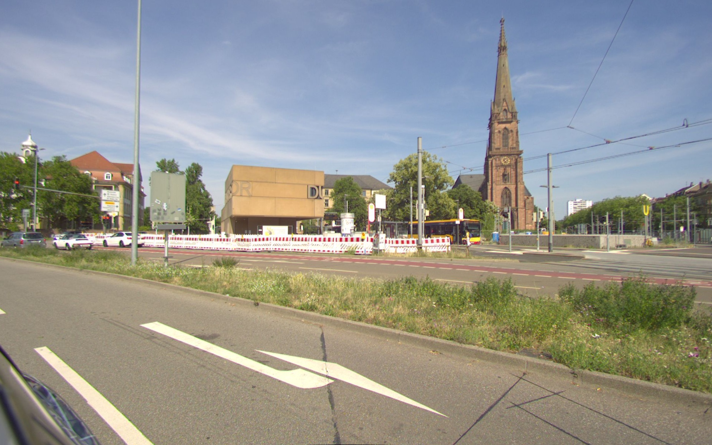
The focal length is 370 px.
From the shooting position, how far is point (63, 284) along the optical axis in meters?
10.1

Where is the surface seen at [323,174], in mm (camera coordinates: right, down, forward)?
(-2771, -4738, 38435)

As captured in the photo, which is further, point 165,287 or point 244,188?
point 244,188

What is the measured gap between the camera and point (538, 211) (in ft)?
98.3

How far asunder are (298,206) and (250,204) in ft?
15.7

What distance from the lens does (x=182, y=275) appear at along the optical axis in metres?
10.8

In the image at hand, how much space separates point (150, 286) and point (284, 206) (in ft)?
90.3

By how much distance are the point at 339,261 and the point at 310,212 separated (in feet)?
65.5

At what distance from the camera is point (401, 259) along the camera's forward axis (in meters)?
19.2

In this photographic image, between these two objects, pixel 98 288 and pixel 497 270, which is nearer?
pixel 98 288

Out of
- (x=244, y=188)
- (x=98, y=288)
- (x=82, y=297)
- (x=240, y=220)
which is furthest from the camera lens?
(x=240, y=220)

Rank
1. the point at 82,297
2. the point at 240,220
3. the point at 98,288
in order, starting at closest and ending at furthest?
the point at 82,297, the point at 98,288, the point at 240,220

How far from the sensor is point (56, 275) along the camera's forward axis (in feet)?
41.6

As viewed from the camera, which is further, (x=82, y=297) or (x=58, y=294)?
(x=58, y=294)

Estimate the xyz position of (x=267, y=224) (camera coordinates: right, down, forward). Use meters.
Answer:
(-8.90, 0.30, 39.56)

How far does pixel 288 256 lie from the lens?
22.9 m

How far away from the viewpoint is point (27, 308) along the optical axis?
7.04m

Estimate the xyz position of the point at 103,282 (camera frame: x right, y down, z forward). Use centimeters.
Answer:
(-707, 169, 1058)

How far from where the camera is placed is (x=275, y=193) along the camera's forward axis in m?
36.5

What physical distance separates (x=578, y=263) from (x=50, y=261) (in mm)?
25870

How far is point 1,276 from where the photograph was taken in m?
12.6

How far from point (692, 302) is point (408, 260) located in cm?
1458

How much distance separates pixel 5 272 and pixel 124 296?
982 cm
